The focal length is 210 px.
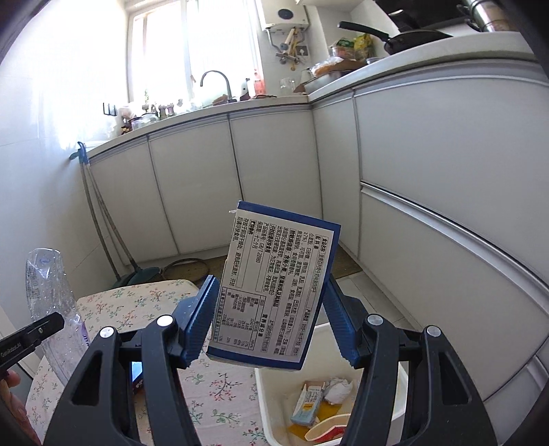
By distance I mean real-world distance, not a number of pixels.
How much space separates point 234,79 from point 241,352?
4.926 feet

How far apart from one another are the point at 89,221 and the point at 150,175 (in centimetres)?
40.7

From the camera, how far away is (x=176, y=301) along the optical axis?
467 mm

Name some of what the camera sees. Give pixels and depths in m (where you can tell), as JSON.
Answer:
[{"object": "blue carton", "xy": [278, 292], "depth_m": 0.107}, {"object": "bin", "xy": [398, 404]}]

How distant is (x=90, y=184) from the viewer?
79.7cm

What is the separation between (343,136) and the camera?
0.705 m

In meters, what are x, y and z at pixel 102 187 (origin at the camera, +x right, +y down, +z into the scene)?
(-0.884, -0.207, 0.847)

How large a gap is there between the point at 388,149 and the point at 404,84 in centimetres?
19.0

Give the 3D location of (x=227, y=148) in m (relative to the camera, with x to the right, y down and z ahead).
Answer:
(-0.197, -0.360, 0.916)

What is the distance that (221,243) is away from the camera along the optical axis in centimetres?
109.4

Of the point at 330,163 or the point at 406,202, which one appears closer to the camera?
the point at 406,202

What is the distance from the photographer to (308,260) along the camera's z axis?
11.0cm

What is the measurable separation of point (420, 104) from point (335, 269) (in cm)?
75.5

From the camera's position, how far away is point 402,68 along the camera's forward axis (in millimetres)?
301

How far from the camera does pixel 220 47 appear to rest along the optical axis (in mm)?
1196

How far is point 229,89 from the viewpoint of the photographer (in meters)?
1.141

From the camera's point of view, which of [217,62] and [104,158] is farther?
[217,62]

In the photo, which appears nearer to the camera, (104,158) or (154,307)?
(154,307)
